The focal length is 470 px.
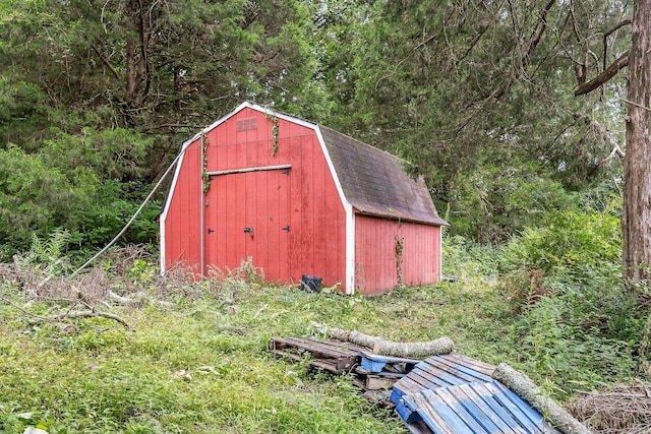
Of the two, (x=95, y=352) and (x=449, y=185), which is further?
(x=449, y=185)

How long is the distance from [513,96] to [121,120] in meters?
9.60

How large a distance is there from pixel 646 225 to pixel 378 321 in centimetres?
343

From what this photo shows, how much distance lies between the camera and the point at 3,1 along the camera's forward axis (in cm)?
1011

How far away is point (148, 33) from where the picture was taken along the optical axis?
1152 cm

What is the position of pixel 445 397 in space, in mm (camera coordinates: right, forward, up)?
(814, 3197, -1233)

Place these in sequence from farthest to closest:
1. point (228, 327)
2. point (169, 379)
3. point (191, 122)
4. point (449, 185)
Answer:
point (449, 185), point (191, 122), point (228, 327), point (169, 379)

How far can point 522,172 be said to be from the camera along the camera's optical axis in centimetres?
1791

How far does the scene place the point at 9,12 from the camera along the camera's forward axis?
380 inches

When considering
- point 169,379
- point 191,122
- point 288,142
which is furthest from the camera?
point 191,122

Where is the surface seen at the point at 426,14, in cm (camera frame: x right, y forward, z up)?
(146, 679, 293)

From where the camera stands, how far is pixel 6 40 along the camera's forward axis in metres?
10.2

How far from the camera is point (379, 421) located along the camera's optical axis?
3445 millimetres

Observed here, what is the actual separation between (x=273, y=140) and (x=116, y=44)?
5703mm

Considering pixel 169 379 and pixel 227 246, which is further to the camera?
pixel 227 246

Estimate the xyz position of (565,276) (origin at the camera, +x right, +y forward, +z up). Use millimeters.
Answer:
(3269, 6406, -819)

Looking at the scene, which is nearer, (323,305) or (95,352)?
(95,352)

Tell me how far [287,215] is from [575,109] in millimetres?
5296

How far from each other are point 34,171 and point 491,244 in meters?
17.0

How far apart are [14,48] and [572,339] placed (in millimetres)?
11654

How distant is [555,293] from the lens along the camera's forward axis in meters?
6.00

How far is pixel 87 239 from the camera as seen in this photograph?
11.7 metres

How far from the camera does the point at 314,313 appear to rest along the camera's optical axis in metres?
6.61
